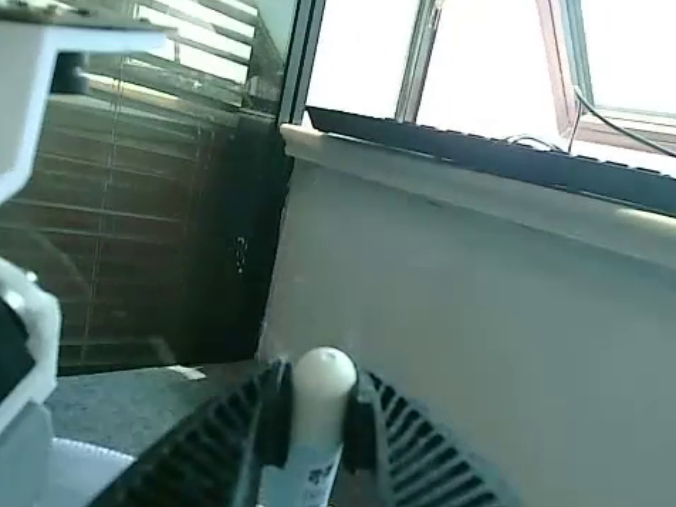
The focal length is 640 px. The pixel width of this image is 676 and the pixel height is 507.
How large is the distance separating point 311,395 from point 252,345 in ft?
2.331

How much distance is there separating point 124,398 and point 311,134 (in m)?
0.308

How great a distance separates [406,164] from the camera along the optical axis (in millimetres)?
535

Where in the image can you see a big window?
[652, 19]

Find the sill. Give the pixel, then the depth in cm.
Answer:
(520,202), 45.2 cm

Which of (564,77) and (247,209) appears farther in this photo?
(564,77)

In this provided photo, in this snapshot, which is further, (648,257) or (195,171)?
(195,171)

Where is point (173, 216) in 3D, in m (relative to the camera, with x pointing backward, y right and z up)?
(-0.734, -0.186, 0.042)

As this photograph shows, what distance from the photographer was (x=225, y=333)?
2.639 ft

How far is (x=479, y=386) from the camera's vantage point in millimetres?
516

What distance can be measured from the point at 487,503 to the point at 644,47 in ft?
2.833

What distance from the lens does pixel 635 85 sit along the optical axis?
841 millimetres

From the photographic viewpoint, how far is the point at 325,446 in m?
0.124

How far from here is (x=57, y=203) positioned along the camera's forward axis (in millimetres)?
650

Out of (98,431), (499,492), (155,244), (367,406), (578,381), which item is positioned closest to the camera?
(499,492)

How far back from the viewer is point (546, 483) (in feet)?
1.529

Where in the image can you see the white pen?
(307,486)

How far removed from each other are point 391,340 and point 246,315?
269 millimetres

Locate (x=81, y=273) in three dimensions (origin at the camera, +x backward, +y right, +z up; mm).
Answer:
(-680, -268, -21)

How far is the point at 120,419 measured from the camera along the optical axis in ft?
1.842
